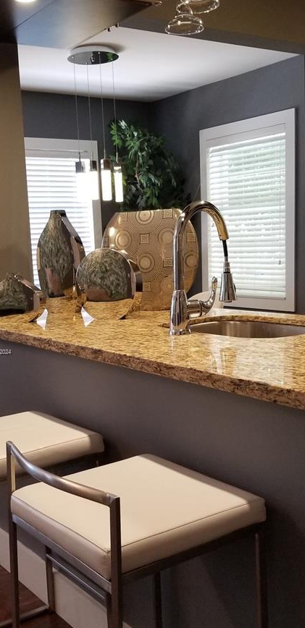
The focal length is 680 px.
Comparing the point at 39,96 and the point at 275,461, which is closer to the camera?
the point at 275,461

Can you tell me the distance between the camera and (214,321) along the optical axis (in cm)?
241

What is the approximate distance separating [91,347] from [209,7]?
107 centimetres

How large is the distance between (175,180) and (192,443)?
498 cm

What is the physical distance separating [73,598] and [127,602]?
0.98 ft

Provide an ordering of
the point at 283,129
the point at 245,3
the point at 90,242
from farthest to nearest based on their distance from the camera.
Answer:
1. the point at 90,242
2. the point at 283,129
3. the point at 245,3

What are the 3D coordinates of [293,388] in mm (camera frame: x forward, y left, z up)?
(1192, -246, -131)

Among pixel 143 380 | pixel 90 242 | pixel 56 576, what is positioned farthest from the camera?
pixel 90 242

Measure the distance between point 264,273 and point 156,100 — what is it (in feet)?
7.08

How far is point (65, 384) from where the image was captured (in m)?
2.14

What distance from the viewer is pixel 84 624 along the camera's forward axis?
6.75 feet

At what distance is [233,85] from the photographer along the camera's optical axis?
5.86 metres

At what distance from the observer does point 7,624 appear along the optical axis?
6.98 ft

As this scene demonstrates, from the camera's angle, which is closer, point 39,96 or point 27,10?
point 27,10

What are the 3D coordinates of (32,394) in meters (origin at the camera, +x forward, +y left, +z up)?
(2.36, 0.42, -0.28)

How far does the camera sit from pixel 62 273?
8.14 ft

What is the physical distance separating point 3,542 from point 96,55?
351 cm

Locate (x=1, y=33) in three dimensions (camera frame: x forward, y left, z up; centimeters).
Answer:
(277, 60, 111)

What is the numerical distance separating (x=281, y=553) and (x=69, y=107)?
5.57 metres

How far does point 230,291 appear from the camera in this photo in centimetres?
203

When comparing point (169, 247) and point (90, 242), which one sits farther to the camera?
point (90, 242)

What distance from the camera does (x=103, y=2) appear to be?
2439 millimetres

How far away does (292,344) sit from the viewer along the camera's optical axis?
1.71 meters
